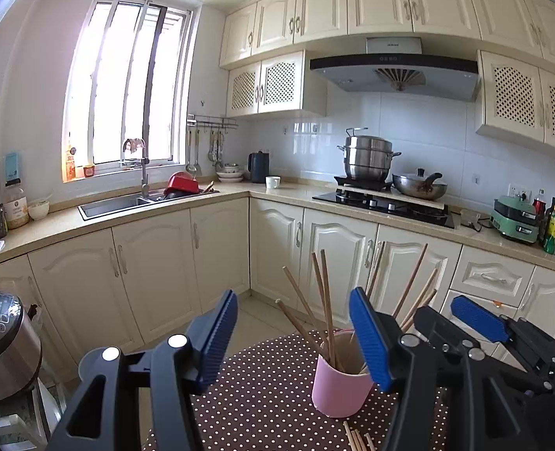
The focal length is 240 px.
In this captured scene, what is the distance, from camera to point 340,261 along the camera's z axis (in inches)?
47.42

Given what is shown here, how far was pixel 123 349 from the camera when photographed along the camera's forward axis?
0.948m

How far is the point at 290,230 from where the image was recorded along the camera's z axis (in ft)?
4.490

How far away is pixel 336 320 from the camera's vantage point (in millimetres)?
1300

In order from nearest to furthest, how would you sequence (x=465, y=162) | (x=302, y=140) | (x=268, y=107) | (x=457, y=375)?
(x=457, y=375), (x=465, y=162), (x=268, y=107), (x=302, y=140)

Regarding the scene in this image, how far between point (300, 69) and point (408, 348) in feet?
5.505

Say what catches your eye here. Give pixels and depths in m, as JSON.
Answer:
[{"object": "dotted table", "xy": [259, 413], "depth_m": 0.260}, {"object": "pink cup", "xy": [343, 388], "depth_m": 0.229}]

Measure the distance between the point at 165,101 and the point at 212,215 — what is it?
104.0 centimetres

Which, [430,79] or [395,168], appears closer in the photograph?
[430,79]

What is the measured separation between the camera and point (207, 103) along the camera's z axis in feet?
5.566

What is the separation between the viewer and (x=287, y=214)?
4.443ft

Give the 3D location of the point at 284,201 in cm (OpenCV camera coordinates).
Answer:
(3.9, -13.6, 134.8)

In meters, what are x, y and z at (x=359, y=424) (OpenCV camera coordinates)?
(0.108, 0.273, 0.233)

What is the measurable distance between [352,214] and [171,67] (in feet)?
5.645

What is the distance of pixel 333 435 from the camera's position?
0.725 ft

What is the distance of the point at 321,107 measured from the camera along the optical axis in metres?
1.592

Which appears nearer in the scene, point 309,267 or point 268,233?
point 309,267

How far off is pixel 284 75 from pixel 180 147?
0.926 m
